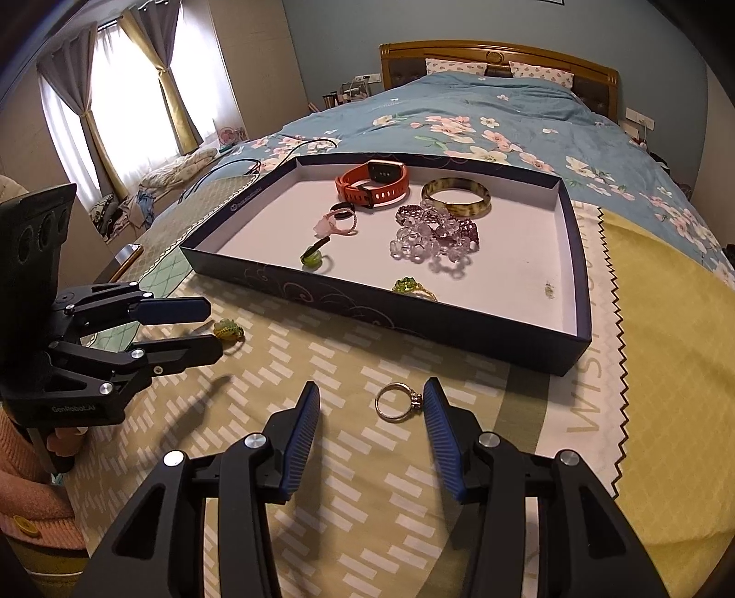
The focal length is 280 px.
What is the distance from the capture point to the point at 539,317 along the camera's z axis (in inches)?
5.54

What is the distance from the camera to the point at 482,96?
3.117 ft

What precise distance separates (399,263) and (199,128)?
2.784 metres

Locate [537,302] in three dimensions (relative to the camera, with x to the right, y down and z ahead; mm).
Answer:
(101, -9, 147)

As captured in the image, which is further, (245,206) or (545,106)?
(545,106)

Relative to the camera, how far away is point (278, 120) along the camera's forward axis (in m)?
2.058

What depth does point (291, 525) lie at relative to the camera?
95 millimetres

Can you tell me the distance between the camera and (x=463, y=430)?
0.276ft

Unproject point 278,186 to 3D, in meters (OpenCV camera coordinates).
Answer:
(-0.105, -0.154, 0.292)

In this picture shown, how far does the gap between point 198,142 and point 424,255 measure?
2640 mm

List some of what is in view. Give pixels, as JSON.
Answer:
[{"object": "gold ring", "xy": [398, 403]}]

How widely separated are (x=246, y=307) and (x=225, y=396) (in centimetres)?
6.7

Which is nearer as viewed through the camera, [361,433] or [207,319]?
[361,433]

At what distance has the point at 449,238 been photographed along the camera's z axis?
7.19 inches

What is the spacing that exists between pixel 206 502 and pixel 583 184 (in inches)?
27.57

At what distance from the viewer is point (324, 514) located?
9.7 centimetres

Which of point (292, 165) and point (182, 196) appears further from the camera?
point (182, 196)

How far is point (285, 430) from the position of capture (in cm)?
8.6
